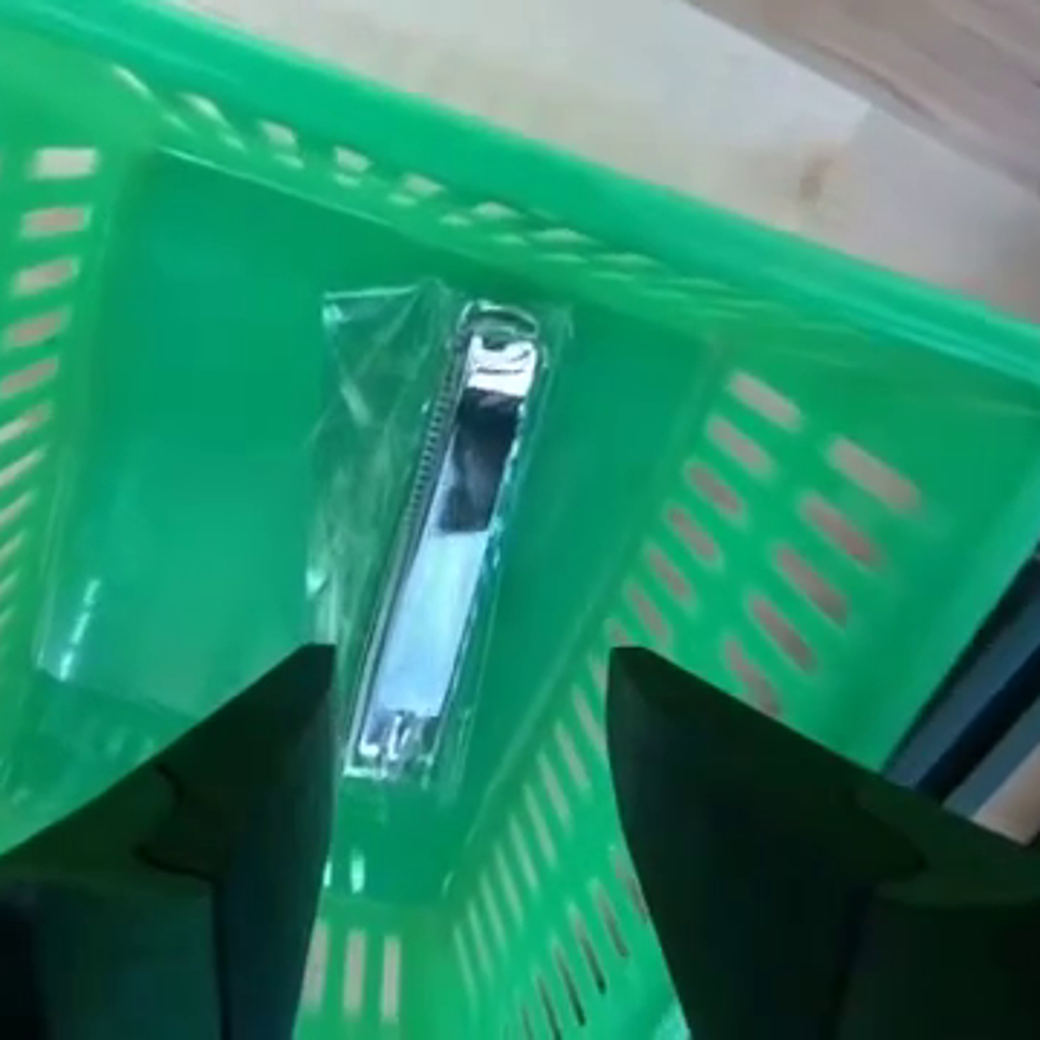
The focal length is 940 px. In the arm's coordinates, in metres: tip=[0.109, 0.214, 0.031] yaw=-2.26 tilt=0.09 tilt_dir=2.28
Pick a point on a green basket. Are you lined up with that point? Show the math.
Green basket: pixel (414, 119)
Going straight down, the gripper lands at: (460, 550)
Gap right in the picture ≈ -0.008 m
Gap up in the picture ≈ 0.060 m
Picture right, in the arm's axes = (cos(yaw), sin(yaw)) = (cos(-2.26), sin(-2.26)) = (-0.636, -0.772)
Picture up, in the arm's axes = (-sin(yaw), cos(yaw)) = (0.772, -0.636)
Move = gap right × picture right + gap up × picture up = -0.008 × (-0.636, -0.772) + 0.060 × (0.772, -0.636) = (0.051, -0.032) m
Target = tip + move = (0.109, 0.214) + (0.051, -0.032) = (0.160, 0.182) m
Distance to move = √(0.051² + (-0.032)²) = 0.060 m
Lined up (within 0.02 m)? 0.060 ≥ 0.02, so no
